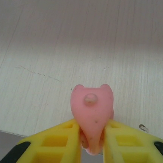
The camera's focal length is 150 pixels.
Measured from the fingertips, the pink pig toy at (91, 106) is 0.024 m away.
